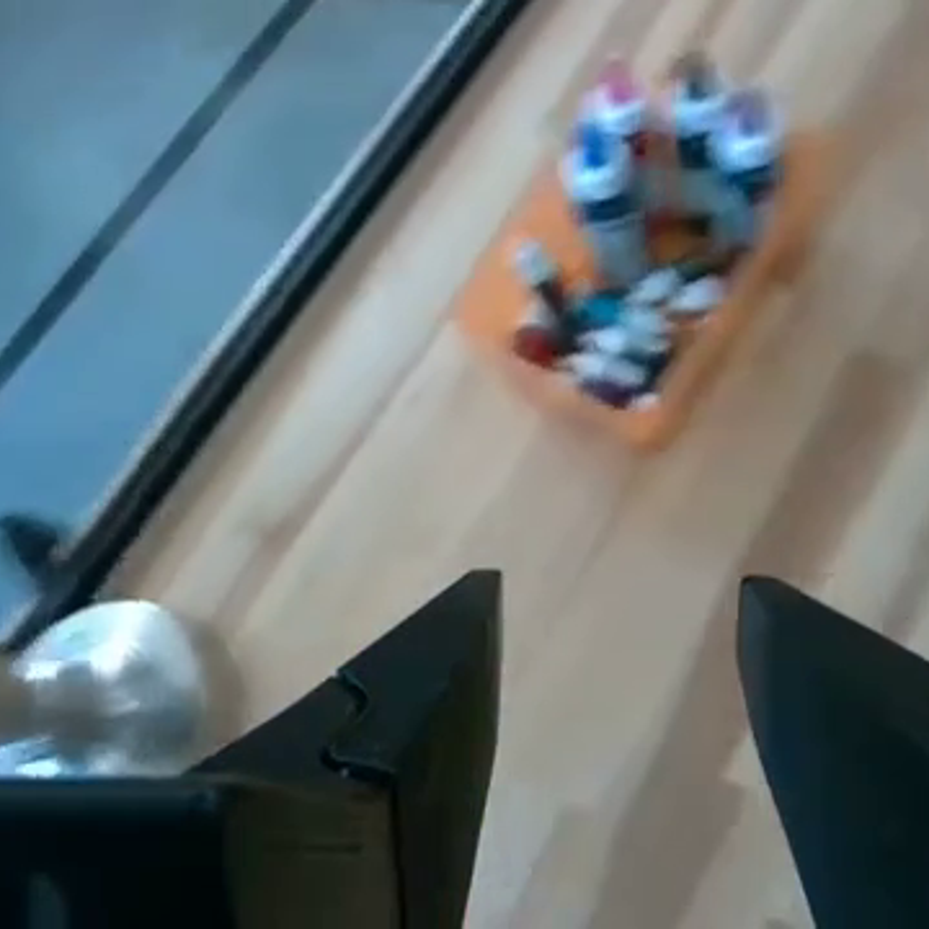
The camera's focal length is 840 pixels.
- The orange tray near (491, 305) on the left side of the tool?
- yes
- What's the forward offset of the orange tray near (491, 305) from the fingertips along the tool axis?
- approx. 14.6 in
